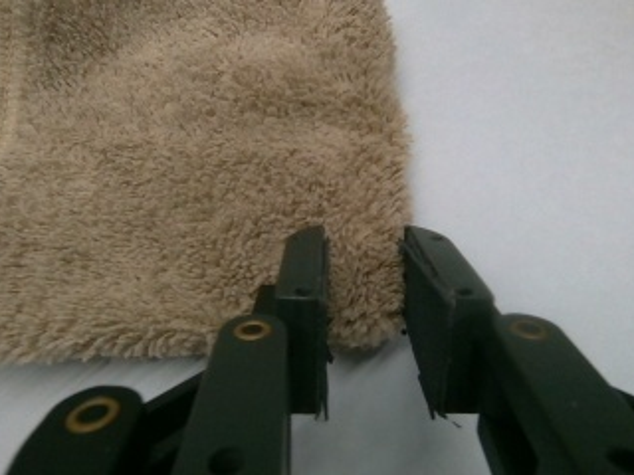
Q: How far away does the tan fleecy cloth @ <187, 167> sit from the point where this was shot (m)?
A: About 0.109 meters
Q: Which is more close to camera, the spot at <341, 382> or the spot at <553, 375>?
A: The spot at <553, 375>
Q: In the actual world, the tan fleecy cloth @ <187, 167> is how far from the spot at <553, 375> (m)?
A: About 0.091 meters
